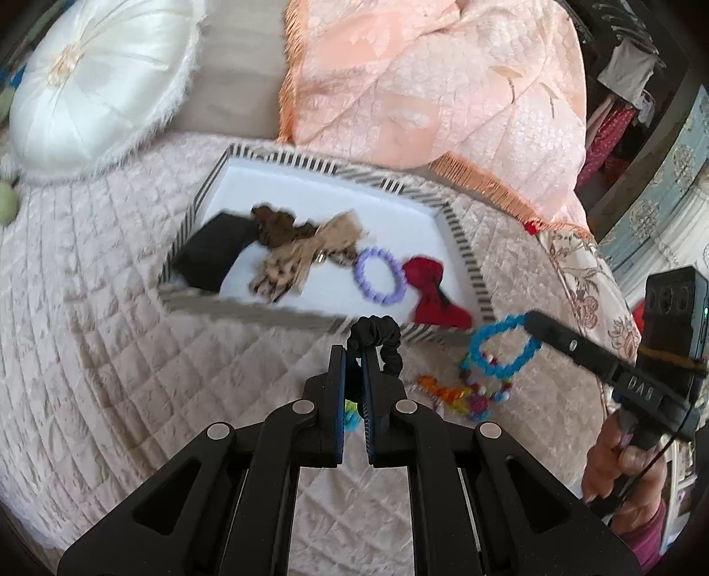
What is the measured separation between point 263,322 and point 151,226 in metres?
0.175

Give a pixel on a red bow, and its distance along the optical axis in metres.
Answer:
(434, 297), 0.288 metres

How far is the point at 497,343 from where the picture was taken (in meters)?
0.309

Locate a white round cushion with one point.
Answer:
(98, 84)

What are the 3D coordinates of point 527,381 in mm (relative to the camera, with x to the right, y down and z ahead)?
(228, 118, 287)

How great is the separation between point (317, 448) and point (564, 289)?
0.715 metres

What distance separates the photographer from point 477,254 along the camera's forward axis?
40.9 cm

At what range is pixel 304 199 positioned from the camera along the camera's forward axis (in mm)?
327

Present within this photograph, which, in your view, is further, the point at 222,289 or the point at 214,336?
the point at 222,289

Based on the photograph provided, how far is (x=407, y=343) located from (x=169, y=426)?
224 mm

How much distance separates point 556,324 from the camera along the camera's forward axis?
0.141m

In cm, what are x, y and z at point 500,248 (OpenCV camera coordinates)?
(27.9, -7.9, 45.3)

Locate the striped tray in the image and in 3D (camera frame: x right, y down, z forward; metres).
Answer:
(470,261), at (0.156, -0.038, 0.332)

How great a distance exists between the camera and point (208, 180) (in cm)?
24.7

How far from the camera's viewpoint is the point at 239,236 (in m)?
0.228

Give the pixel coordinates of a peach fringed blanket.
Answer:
[434,79]

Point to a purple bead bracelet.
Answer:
[379,274]

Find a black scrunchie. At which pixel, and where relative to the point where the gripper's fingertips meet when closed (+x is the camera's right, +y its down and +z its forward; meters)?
(377, 337), offset (0.012, -0.014, -0.009)

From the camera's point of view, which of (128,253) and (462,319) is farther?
(462,319)

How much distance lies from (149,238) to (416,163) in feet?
1.437

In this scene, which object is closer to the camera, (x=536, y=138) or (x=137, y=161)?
(x=137, y=161)

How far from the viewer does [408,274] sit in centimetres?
30.4

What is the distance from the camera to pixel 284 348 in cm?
21.8
